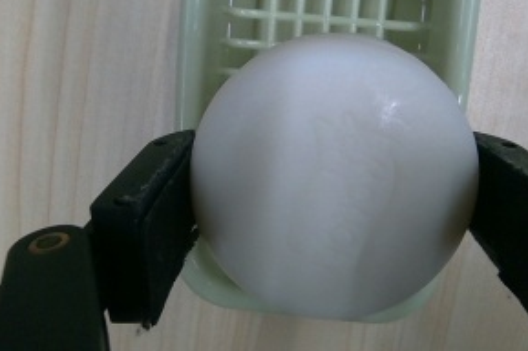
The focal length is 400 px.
width across the round white soap bar near column 335, row 152: 0.057 meters.
depth reading for the round white soap bar near column 335, row 152: 0.073 meters.
